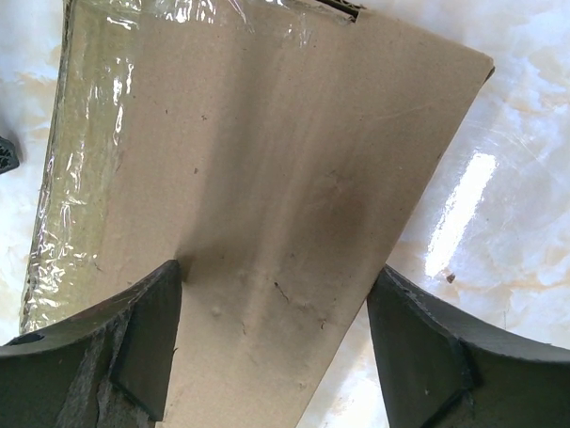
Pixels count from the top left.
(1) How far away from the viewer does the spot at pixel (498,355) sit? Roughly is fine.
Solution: The depth is 0.06 meters.
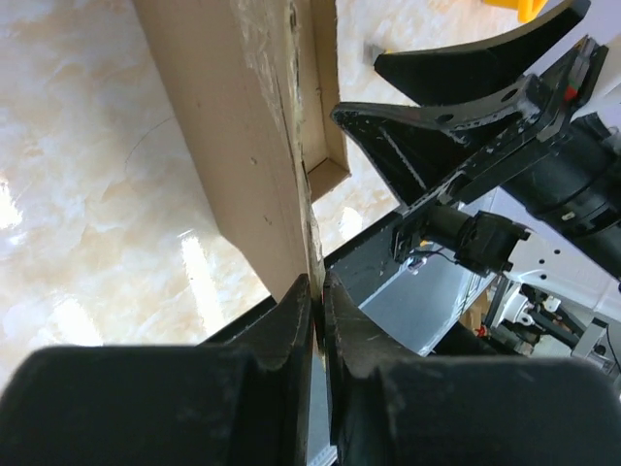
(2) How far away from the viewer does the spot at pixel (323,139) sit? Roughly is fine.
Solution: The depth is 0.35 meters.
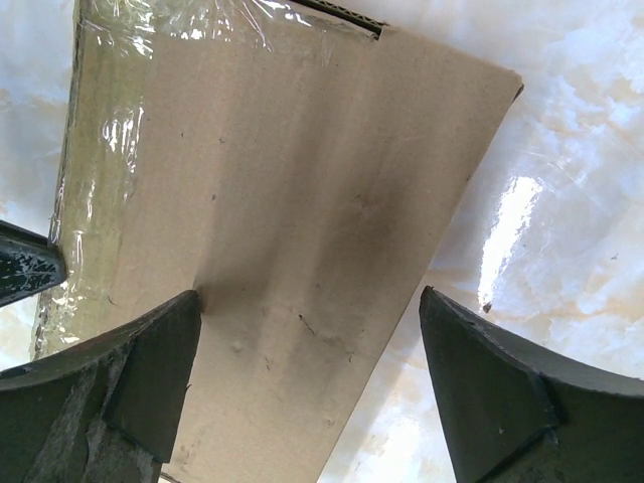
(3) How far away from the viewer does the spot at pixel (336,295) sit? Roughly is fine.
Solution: The depth is 0.13 meters.
